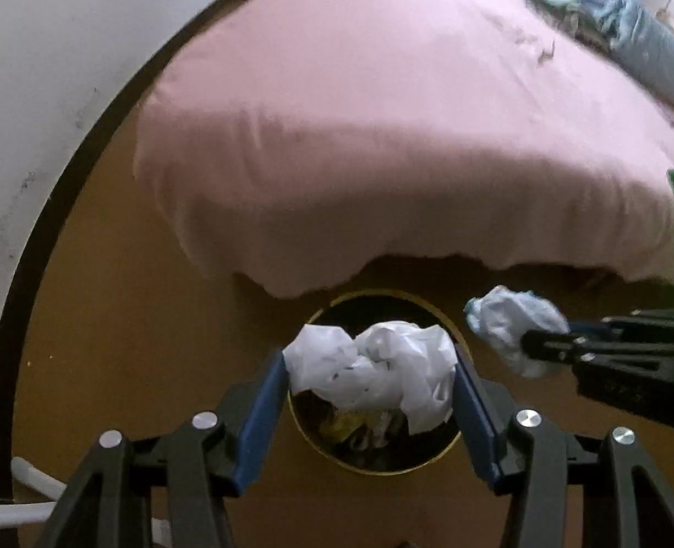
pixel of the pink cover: x=393, y=120
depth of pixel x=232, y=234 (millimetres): 435
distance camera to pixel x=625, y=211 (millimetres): 416
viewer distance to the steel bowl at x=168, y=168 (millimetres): not in the image
